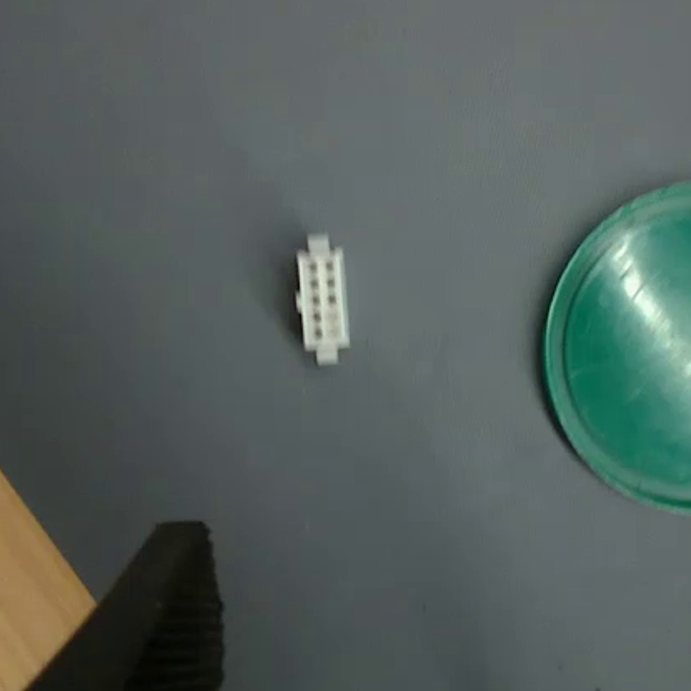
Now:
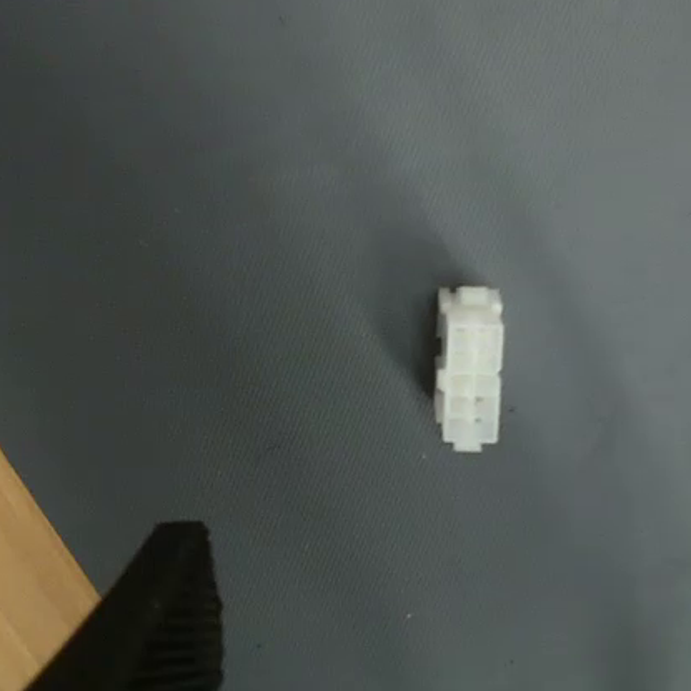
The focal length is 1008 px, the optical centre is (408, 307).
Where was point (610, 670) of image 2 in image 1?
[474, 552]
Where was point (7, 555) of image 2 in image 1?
out of view
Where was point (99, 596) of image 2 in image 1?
[51, 542]
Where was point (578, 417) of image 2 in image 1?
[417, 342]
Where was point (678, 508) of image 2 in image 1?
[505, 407]
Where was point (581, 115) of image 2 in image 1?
[386, 115]
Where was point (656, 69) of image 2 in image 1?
[433, 78]
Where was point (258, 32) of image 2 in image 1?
[146, 80]
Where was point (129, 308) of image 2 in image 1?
[62, 296]
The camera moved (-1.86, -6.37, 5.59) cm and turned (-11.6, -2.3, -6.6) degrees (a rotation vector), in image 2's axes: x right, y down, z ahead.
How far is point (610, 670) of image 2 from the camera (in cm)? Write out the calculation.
In image 1: (474, 552)
Lens distortion: small
Without the rotation = (474, 552) rotated by (11.6, 2.3, 6.6) degrees = (496, 352)
Parallax in y = 352 - 670 = -318 px
Pixels from centre = 352 - 307 = 45 px
Depth = (focal length * move down - pixels from centre * move ahead) / parallax = (1008 * (-6.37) - 45 * 5.59) / (-318) = (-6420.96 - 251.55) / (-318) = -6672.51 / (-318) = 21.0 cm
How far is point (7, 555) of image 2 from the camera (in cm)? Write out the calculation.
In image 1: out of view, so can't triangulate
Depth: about 20.8 cm
